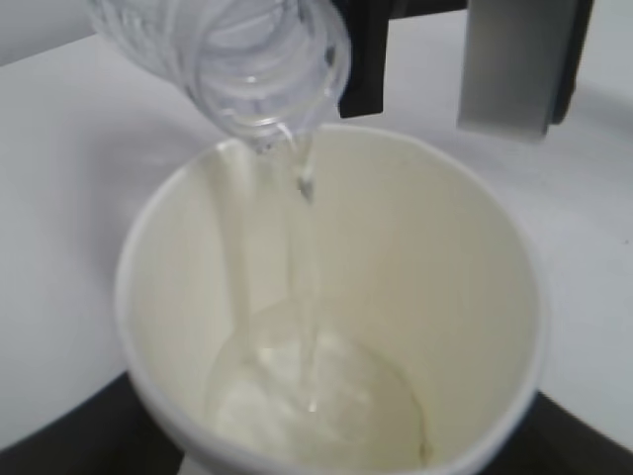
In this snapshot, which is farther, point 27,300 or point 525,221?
point 525,221

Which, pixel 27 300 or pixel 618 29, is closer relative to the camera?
pixel 27 300

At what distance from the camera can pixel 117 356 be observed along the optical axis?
198 mm

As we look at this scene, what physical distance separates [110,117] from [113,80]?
0.05m

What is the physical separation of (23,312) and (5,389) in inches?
1.43

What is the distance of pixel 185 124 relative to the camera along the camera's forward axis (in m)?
0.32

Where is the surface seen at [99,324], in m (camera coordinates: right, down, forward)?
(-0.093, 0.044, 0.209)

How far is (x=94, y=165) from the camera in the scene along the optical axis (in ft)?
0.94

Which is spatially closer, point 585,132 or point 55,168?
point 55,168

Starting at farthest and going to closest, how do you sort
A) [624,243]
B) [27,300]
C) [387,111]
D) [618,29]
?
[618,29] > [387,111] > [624,243] > [27,300]

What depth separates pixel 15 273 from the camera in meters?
0.23

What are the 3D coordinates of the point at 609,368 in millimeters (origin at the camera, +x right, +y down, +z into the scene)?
(121, 61, 203)

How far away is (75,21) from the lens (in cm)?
41.3

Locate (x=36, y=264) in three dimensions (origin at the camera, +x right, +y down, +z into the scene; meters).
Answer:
(-0.132, 0.020, 0.231)

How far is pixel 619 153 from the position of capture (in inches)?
12.50

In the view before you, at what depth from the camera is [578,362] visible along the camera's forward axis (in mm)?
205

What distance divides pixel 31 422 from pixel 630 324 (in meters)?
0.25

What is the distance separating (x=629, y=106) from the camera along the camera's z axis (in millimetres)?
362

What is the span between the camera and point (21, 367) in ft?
0.64

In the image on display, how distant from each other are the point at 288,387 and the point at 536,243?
161mm

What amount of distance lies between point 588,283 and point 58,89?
1.155 feet

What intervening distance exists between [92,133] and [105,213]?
0.257 ft

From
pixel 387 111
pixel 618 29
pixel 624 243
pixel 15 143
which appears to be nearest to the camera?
pixel 624 243
